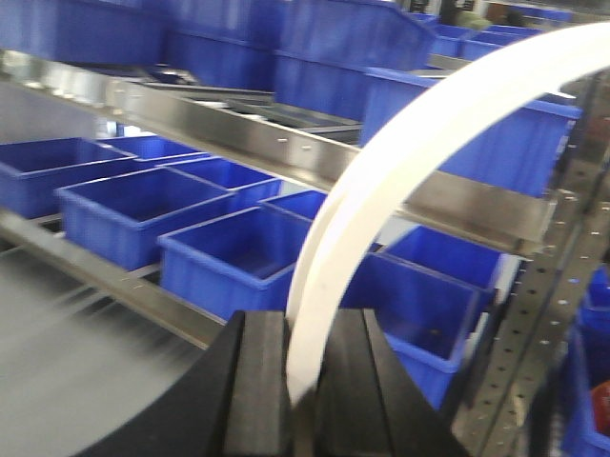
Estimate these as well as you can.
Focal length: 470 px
What's the camera's distance to the surface at x=144, y=431 (cm)? Number only. 6.6
How far from the camera would you say the long flat white arc strip at x=382, y=163 is (cm)? Number only. 8.7
